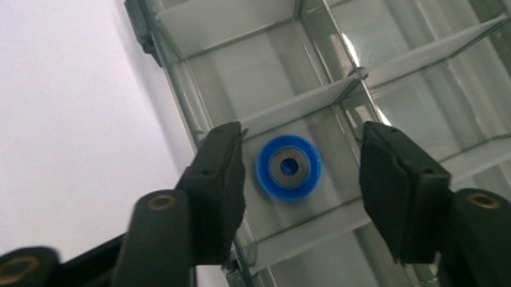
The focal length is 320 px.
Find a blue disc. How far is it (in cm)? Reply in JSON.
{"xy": [288, 165], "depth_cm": 14.8}
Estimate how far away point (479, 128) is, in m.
0.157
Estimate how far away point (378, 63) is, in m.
0.162
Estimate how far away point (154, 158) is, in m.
0.151
